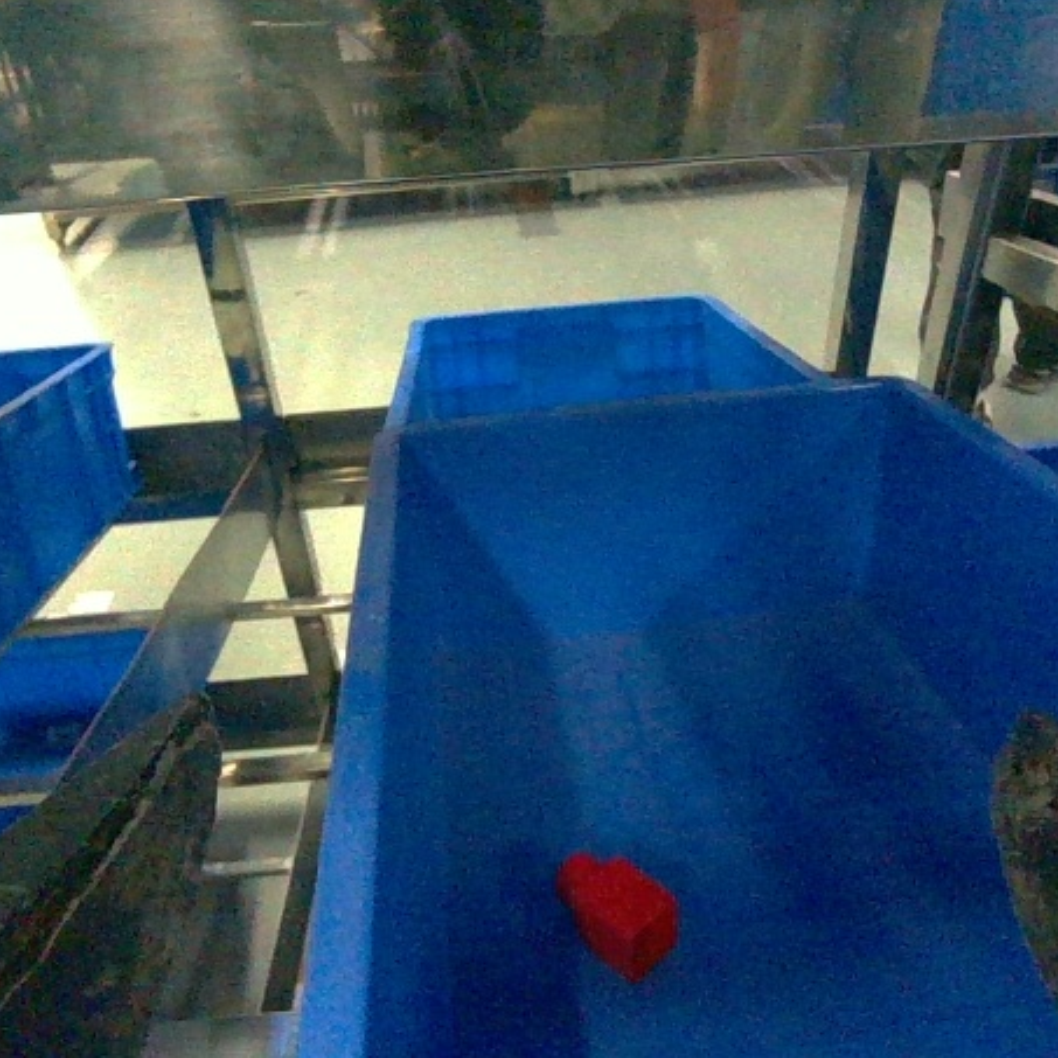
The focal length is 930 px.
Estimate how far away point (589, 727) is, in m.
0.580
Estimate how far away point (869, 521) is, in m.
0.649
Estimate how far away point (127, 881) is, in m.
0.079
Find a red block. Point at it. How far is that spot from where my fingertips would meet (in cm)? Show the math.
Where the fingertips would meet: at (597, 729), depth: about 10.1 cm
Red block: at (620, 912), depth: about 41.2 cm
Ahead = object depth - fingertip depth = 41.2 - 10.1 = 31.1 cm
Right of the fingertips: about 3.8 cm
Down from the fingertips: about 15.2 cm
Distance = sqrt(ahead^2 + right^2 + down^2) = sqrt(31.1^2 + 3.8^2 + 15.2^2) = 34.8 cm
